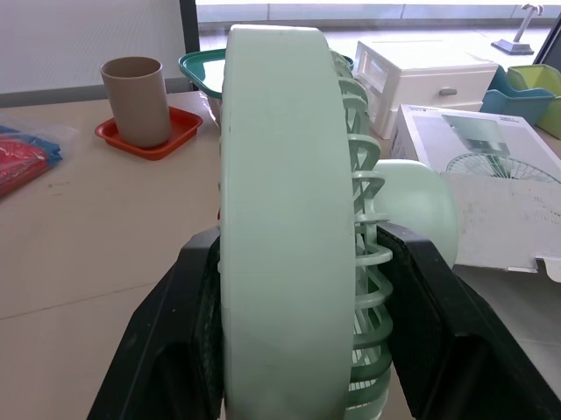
The scene depth at the spot at x=438, y=130 is 36 centimeters.
From the viewpoint of this photo, the spot at x=220, y=328 is 7 centimeters away.
The distance from the camera to the spot at x=135, y=25 comes out to 59 centimeters.
Looking through the camera, the spot at x=250, y=87 is about 7 centimeters away.
The camera is separated from the spot at x=341, y=378 by 6 centimeters.
The camera is separated from the spot at x=299, y=44 by 8 centimeters.
The direct distance between the spot at x=299, y=44 and the spot at x=438, y=130 works out to 33 centimeters.
The z-distance from the camera to the spot at x=232, y=348 is 6 centimeters.
